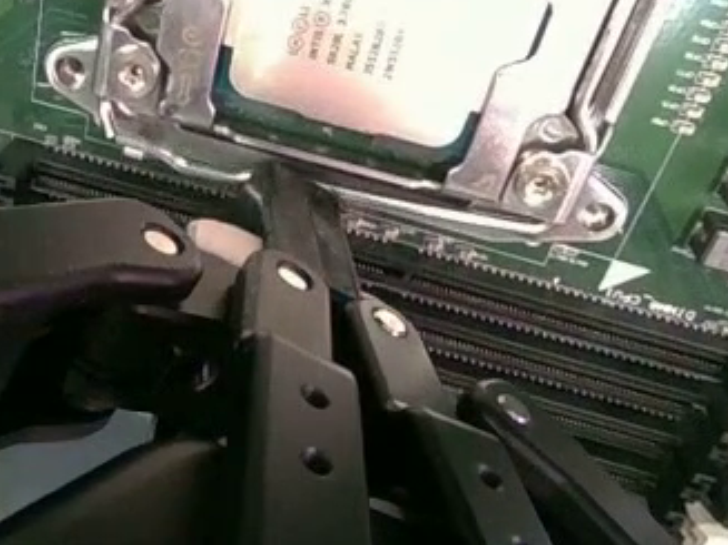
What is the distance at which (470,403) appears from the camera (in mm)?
122

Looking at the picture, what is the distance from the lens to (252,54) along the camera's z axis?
0.14 meters

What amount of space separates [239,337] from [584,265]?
3.35 inches

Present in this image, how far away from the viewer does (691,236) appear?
16.2cm

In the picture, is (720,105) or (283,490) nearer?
(283,490)

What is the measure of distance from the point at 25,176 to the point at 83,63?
0.02 meters

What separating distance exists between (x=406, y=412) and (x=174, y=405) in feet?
0.09

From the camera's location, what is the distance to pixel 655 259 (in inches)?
6.48

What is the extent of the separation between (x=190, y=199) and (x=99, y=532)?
9.9 cm

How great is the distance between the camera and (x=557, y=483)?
11.2 centimetres

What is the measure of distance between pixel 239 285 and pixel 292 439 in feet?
0.11

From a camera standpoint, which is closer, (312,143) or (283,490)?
(283,490)

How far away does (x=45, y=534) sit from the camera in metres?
0.07

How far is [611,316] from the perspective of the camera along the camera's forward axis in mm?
171

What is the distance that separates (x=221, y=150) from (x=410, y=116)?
34 millimetres

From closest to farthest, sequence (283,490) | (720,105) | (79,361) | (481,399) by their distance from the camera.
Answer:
(283,490) < (79,361) < (481,399) < (720,105)

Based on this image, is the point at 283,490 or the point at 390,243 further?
the point at 390,243

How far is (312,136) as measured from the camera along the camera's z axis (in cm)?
14.9

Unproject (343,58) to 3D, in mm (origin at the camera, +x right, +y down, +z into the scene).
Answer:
(-3, -34, 140)

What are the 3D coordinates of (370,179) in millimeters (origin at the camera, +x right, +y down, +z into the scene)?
(1, -16, 154)

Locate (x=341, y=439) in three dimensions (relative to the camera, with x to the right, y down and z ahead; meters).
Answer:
(-0.002, 0.017, 0.089)

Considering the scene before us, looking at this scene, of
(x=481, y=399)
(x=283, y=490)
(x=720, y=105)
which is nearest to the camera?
(x=283, y=490)

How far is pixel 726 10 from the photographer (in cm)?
14.3
